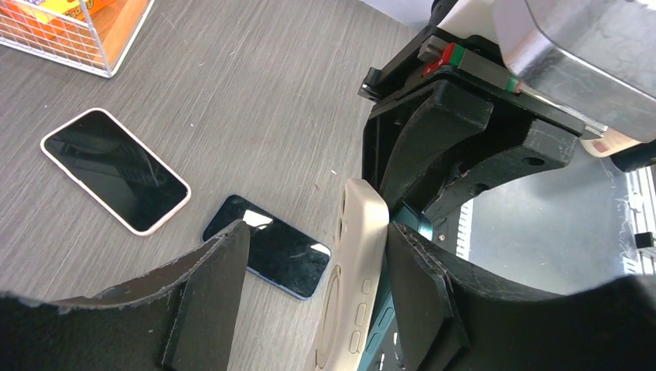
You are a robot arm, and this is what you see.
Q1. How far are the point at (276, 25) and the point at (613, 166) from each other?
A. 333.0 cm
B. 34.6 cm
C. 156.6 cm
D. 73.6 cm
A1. D.

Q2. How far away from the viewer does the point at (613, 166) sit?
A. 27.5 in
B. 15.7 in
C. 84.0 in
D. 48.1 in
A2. A.

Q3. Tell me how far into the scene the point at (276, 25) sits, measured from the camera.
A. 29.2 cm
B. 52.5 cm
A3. B.

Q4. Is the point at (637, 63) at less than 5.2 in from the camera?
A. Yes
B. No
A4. A.

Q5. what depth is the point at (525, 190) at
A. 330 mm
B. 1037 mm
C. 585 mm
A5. C.

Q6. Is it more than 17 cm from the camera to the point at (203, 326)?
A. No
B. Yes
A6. A.

